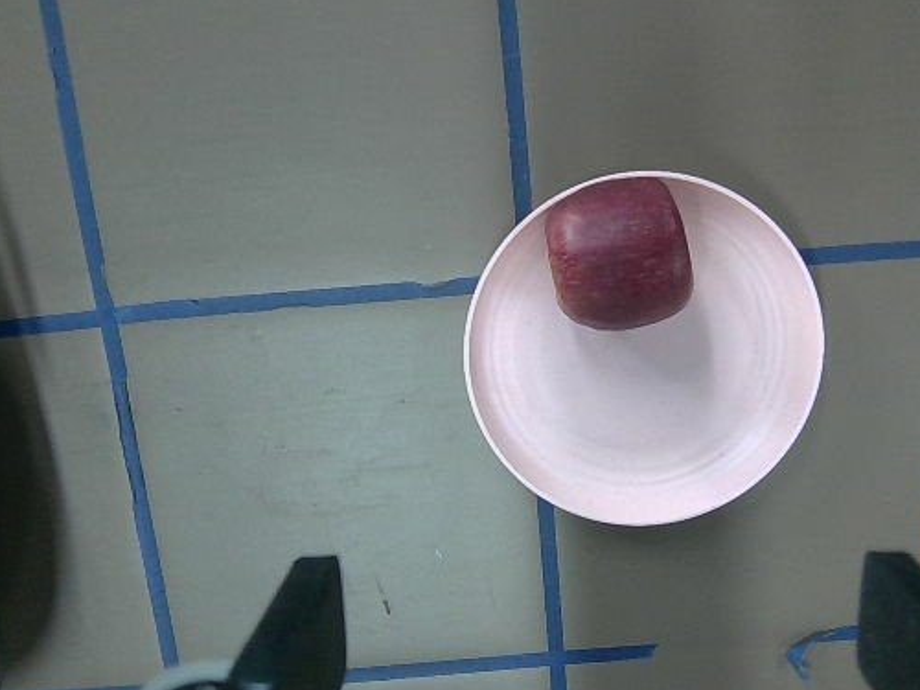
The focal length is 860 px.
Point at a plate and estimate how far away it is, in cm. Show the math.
Position in the image: (646, 425)
Edge pixels: (516, 475), (769, 221)
Apparent size = sqrt((769 - 516)**2 + (475 - 221)**2) = 359 px
Real size ~ 19.4 cm
Depth = focal length * real size / apparent size = 860 * 19.4 / 359 = 46.5 cm
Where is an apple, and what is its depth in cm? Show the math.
Position in the image: (619, 253)
Edge pixels: (604, 181), (633, 327)
Apparent size = sqrt((633 - 604)**2 + (327 - 181)**2) = 149 px
Real size ~ 7.2 cm
Depth = focal length * real size / apparent size = 860 * 7.2 / 149 = 41.6 cm
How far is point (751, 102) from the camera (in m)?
0.465
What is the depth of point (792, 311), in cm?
47.3
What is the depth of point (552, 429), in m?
0.494
